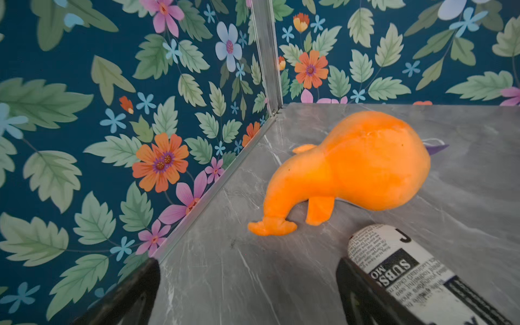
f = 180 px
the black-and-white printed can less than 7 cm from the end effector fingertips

no

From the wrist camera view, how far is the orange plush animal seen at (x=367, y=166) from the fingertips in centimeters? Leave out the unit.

16.9

